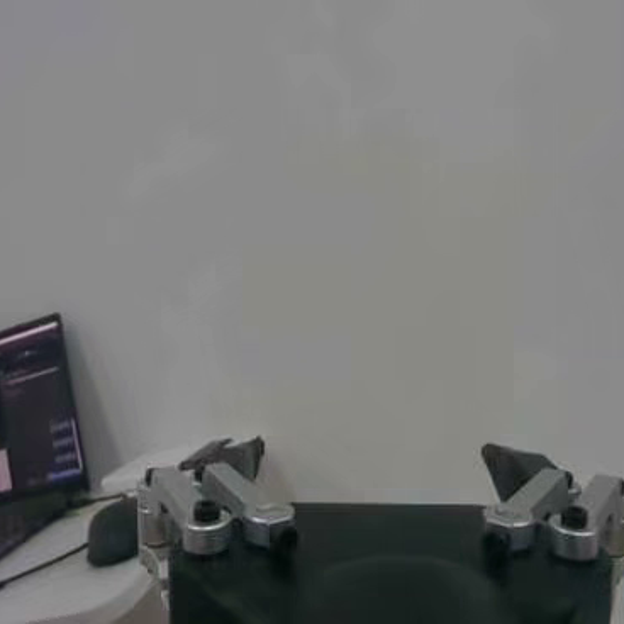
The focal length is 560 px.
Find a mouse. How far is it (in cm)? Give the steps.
Location: (111, 529)
Opposite edges: (111, 504), (111, 563)
Apparent span = 563 − 504 = 59 px
Real span ≈ 5.8 cm
Distance = focal length × real span / apparent span = 560 × 5.8 / 59 = 55.1 cm
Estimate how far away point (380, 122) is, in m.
0.696
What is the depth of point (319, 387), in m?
0.742
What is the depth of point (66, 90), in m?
0.777
